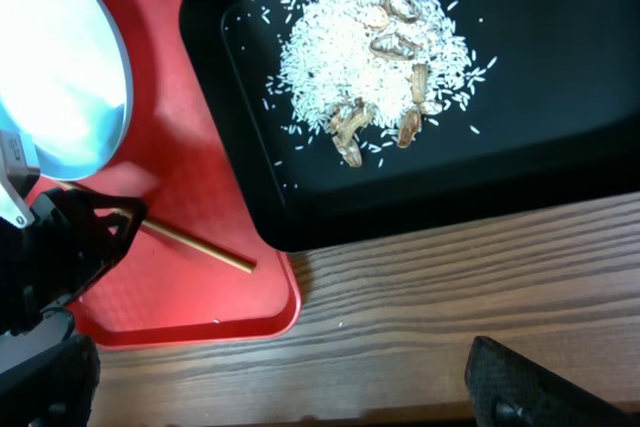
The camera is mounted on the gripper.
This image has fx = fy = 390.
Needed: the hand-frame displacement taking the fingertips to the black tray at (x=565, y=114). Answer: 16.9 cm right / 3.0 cm up / 16.1 cm forward
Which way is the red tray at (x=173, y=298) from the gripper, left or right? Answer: left
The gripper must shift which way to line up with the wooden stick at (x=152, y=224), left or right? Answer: left
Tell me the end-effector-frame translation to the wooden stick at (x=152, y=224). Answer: 12.4 cm left / 9.0 cm down / 25.3 cm forward
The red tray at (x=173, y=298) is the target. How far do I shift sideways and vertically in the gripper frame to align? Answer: 11.3 cm left / 17.2 cm down
